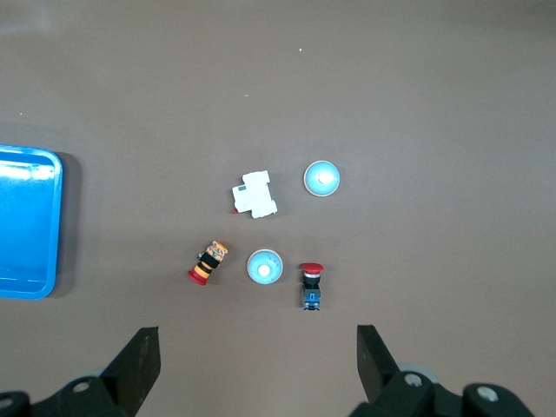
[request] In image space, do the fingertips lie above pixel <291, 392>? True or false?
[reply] True.
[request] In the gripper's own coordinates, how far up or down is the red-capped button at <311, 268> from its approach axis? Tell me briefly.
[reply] You'd move 3.6 inches down.
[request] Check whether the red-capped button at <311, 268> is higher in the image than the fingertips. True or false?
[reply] True.
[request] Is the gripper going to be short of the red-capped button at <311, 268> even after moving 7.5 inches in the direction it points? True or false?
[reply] true
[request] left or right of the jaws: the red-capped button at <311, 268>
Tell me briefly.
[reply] For the red-capped button at <311, 268>, it's right.
